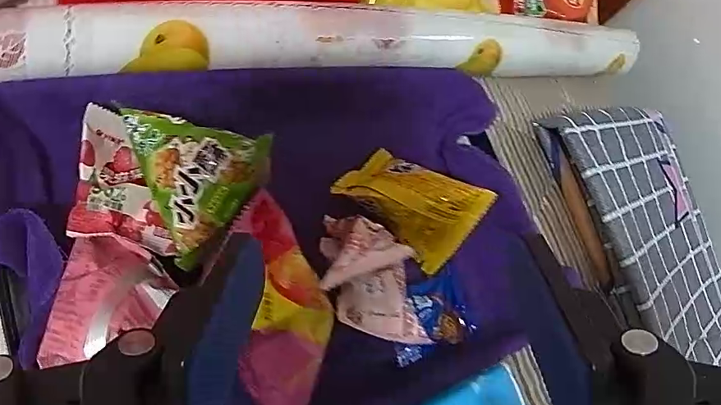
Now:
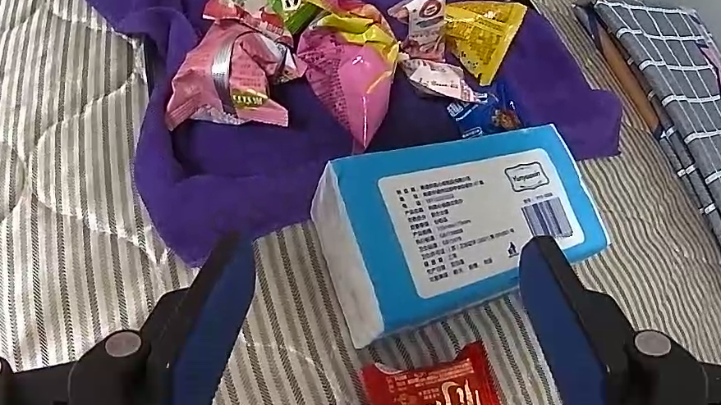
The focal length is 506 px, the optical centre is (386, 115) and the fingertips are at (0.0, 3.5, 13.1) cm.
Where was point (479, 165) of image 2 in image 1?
out of view
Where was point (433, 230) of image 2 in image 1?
out of view
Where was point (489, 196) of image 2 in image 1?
out of view
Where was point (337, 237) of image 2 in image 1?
out of view
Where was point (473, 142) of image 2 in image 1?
out of view
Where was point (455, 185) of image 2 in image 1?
out of view
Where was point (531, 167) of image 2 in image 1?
out of view
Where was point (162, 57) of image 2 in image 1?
[21, 280]
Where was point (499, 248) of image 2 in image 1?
out of view
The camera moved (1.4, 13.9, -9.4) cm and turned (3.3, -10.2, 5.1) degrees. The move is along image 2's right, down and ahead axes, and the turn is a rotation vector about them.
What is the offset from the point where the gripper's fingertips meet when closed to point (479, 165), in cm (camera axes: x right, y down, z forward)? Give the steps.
Match in image 1: out of view, so can't triangulate
Depth by eye ≈ 27.6 cm
Right of the camera = (x - centre x) * depth / focal length = (479 - 386) * 27.6 / 506 = 5.1 cm
Down from the camera = (y - centre y) * depth / focal length = (165 - 115) * 27.6 / 506 = 2.7 cm
Offset = (right, down, depth) - fingertips = (5.1, 2.7, 27.6) - (0.0, 3.5, 13.1) = (5.1, -0.8, 14.5) cm
Is that point where the fingertips would close? no
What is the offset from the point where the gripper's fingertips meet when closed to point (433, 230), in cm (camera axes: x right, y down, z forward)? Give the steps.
Match in image 1: out of view, so can't triangulate
Depth by eye ≈ 24.3 cm
Right of the camera ≈ 2.3 cm
Down from the camera ≈ 5.7 cm
Offset = (right, down, depth) - fingertips = (2.3, 5.7, 24.3) - (0.0, 3.5, 13.1) = (2.3, 2.2, 11.2) cm
Is that point where the fingertips would close? no
